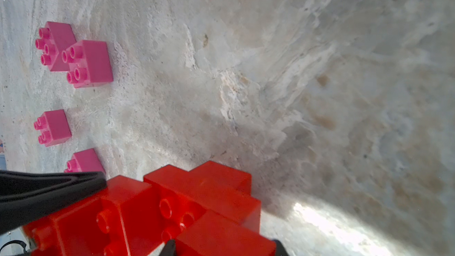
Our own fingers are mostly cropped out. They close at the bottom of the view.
How far are the tips of the gripper jaws from the pink lego brick @ (52,125)? No need to be exact. Answer in a sentence. Measured at the fingertips, my distance to the pink lego brick @ (52,125) is 26 cm.
How far are the tips of the gripper jaws from the square pink studded plastic brick @ (86,56)? No need to be exact. Answer in a sentence. Measured at the fingertips, my distance to the square pink studded plastic brick @ (86,56) is 17 cm.
